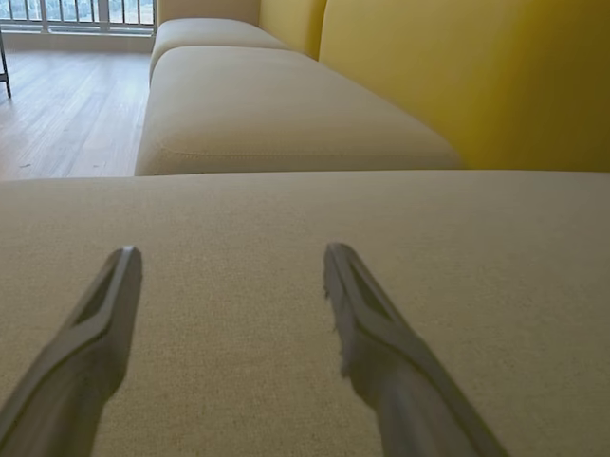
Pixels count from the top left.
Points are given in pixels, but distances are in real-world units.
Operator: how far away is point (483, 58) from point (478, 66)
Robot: around 18 mm
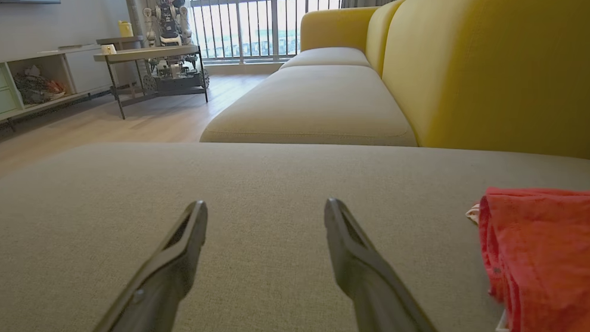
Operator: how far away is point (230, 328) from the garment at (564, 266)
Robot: around 238 mm
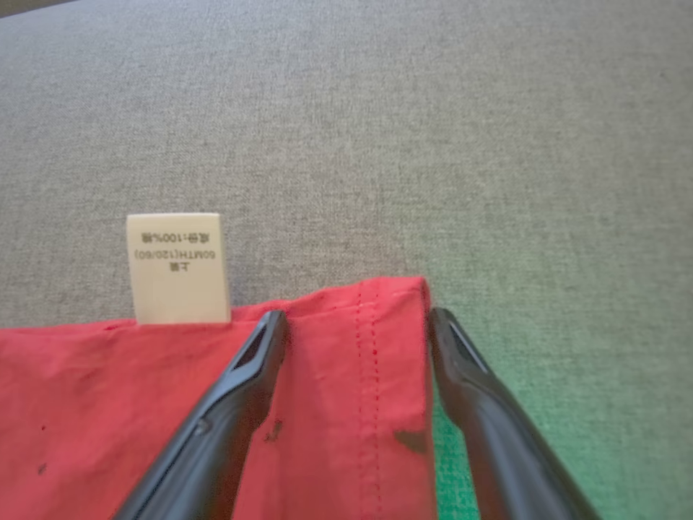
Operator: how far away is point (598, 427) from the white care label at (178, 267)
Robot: around 129 mm
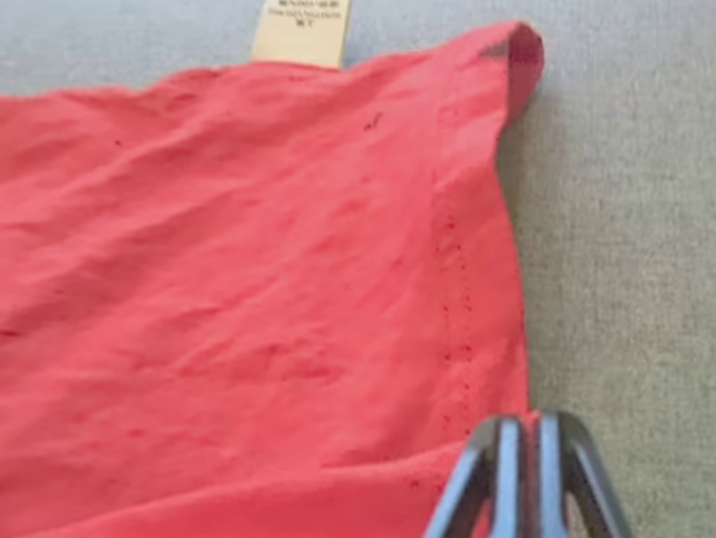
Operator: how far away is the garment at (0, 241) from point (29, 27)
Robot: around 145 mm
